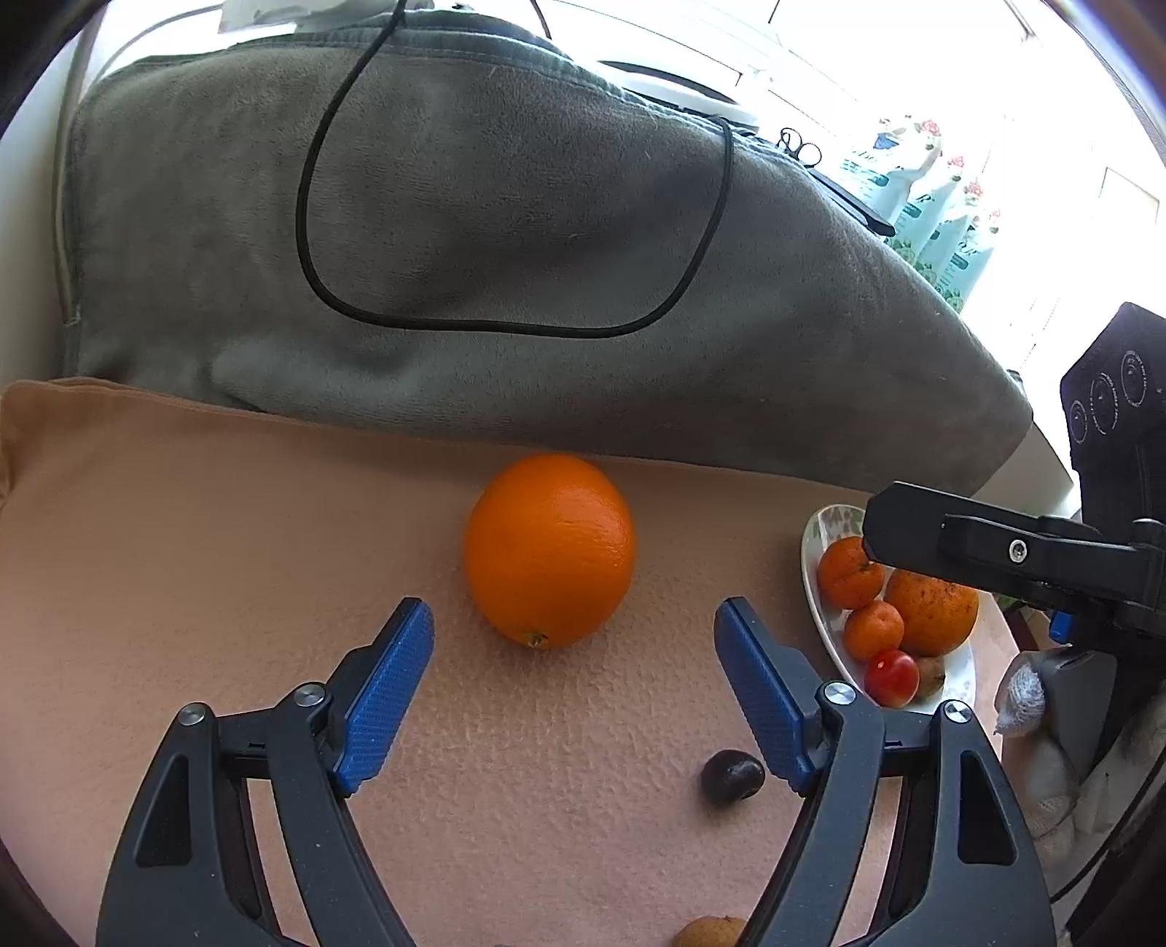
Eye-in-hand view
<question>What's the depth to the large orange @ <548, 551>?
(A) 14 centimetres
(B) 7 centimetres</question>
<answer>A</answer>
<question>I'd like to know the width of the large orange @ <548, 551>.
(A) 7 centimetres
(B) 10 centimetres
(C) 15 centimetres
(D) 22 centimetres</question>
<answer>A</answer>
